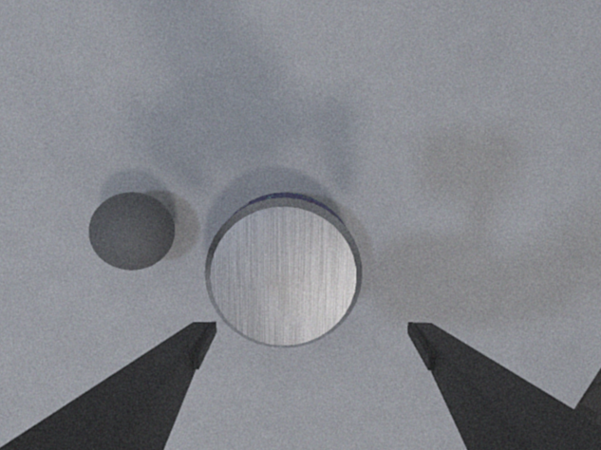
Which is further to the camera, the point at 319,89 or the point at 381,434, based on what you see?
the point at 381,434

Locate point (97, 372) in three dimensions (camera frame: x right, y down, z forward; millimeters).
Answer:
(-134, 98, 238)

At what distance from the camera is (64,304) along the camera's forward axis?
22.8cm

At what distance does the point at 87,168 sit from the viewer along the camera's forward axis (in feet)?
0.695

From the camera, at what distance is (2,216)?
217 millimetres

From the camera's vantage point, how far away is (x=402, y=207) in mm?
219

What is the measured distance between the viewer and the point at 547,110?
20.8 centimetres

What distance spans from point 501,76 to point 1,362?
0.357 m

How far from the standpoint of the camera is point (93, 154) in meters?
0.210

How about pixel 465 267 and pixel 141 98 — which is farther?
pixel 465 267

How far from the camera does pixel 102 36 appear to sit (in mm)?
198

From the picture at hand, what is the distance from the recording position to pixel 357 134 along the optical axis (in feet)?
0.688

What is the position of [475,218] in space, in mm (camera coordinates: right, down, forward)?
(107, -4, 220)

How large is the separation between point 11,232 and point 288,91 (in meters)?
0.187

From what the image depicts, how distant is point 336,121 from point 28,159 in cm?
18.1

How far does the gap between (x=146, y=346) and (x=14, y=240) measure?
0.103 meters
